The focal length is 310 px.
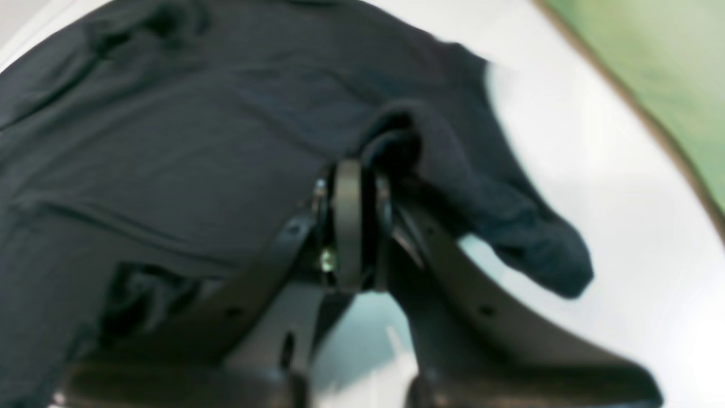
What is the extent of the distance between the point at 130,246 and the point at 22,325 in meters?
0.109

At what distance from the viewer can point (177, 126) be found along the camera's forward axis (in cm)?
26.1

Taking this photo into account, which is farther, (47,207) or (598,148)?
(47,207)

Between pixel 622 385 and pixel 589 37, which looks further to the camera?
pixel 589 37

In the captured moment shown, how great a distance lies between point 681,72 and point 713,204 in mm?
80

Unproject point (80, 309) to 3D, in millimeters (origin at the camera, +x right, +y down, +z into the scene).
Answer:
(-213, 79, 230)

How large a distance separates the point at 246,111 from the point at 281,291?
21.8 centimetres

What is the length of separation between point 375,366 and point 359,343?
0.014m

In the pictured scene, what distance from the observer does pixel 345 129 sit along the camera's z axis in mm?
228

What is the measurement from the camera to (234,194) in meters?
0.231

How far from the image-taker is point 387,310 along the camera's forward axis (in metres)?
0.179

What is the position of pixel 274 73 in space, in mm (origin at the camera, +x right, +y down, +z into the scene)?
(-72, -106, 251)

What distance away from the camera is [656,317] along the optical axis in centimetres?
14.9

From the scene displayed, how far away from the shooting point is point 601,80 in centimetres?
19.4

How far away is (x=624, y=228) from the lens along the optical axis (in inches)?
6.48

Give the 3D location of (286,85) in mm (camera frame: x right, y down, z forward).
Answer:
(-60, -94, 246)

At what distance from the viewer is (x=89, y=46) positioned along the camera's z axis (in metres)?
0.316

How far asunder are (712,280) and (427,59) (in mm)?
203

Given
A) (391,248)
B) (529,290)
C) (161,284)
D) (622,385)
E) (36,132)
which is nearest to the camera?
(622,385)

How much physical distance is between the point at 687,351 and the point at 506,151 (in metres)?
0.130

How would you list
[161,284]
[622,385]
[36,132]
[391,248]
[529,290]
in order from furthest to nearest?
[36,132] > [161,284] > [529,290] > [391,248] > [622,385]

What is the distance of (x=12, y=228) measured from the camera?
0.278 meters

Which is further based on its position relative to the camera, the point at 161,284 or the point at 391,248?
the point at 161,284
